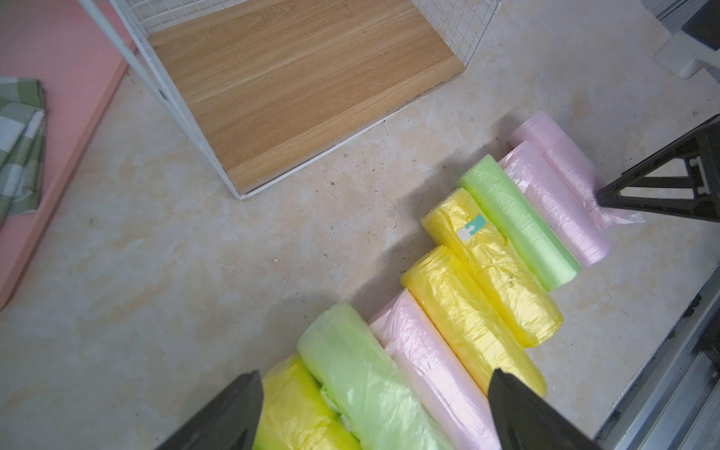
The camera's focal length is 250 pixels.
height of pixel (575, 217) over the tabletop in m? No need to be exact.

About 0.04 m.

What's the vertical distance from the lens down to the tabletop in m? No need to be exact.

About 0.24 m.

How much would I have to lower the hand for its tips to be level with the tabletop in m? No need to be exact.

About 0.13 m.

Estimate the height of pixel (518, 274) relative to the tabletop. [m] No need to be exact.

About 0.05 m.

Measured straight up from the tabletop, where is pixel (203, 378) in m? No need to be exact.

About 0.00 m.

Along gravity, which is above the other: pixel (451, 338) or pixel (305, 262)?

Pixel (451, 338).

